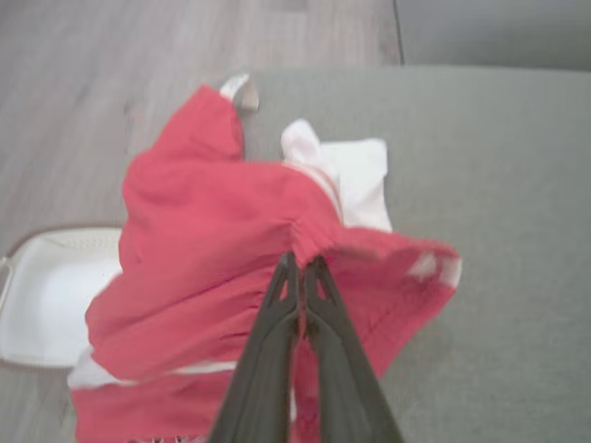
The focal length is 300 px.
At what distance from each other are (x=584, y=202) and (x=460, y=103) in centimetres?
15.0

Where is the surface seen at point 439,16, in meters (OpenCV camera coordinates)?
(0.264, -0.379, 0.550)

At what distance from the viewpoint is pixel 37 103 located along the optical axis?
0.924 meters

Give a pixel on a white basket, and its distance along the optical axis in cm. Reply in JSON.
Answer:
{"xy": [37, 295], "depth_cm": 53.3}

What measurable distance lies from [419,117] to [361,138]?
68 mm

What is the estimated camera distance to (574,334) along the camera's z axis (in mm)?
205

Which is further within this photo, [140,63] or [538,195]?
[140,63]

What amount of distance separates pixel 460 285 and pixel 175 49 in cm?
110.8

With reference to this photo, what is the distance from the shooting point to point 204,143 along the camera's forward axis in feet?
0.881

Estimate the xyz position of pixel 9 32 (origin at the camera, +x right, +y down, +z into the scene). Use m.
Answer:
(-1.087, -0.720, 1.116)

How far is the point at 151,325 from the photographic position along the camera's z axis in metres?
0.164

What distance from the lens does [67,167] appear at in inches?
31.56

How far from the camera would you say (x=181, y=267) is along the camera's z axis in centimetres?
17.1

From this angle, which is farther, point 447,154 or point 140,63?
point 140,63

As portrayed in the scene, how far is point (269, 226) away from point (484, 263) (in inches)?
7.06

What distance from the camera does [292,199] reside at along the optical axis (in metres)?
0.215

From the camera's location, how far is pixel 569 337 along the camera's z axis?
8.06 inches

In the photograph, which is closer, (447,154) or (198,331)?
(198,331)

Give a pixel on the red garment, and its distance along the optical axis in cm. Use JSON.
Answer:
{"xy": [202, 258], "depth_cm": 17.1}
